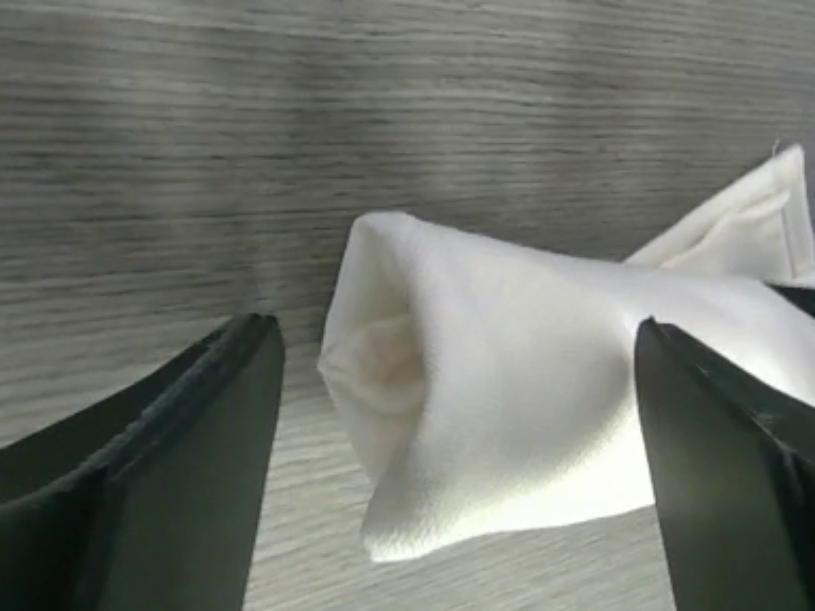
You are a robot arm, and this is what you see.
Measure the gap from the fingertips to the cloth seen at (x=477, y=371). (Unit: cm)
1.0 centimeters
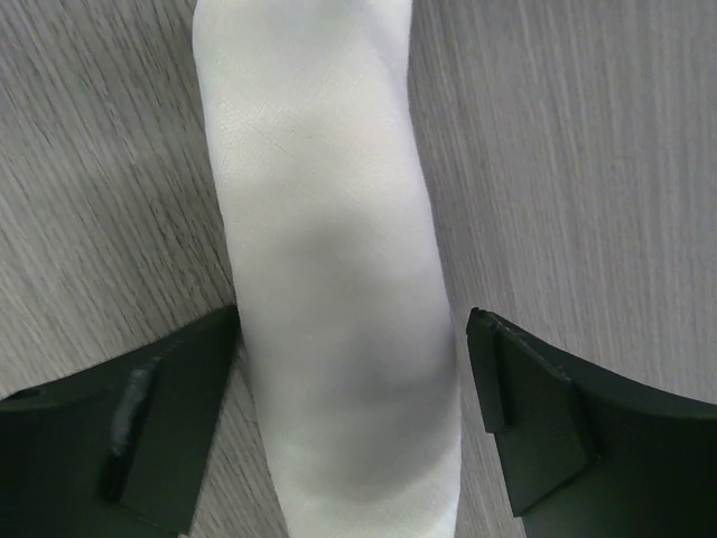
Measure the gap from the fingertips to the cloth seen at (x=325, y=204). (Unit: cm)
5.0 centimeters
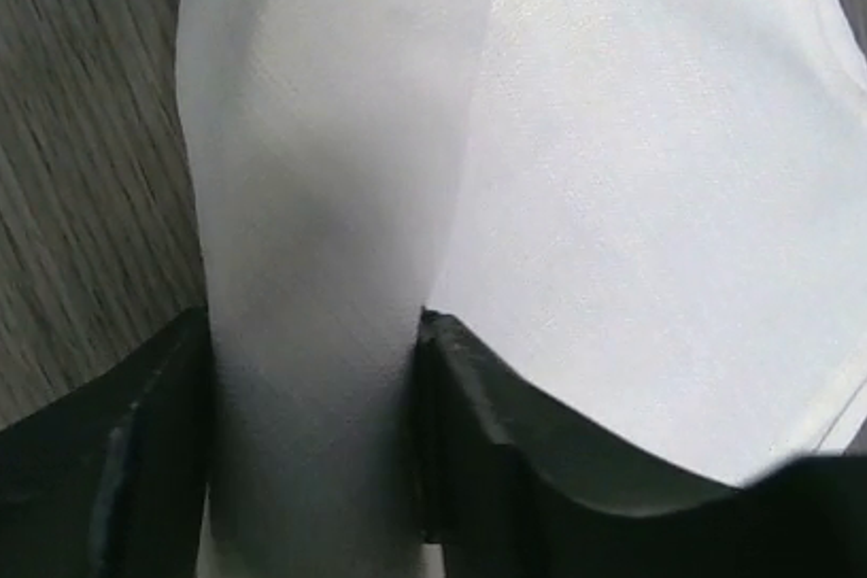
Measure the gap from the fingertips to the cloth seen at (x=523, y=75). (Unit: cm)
6.8 centimeters
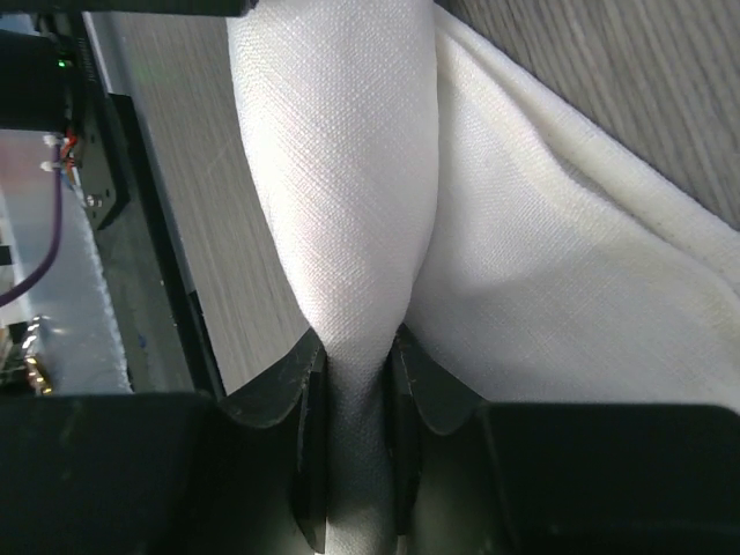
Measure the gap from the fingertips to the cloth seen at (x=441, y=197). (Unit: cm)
5.1 centimeters
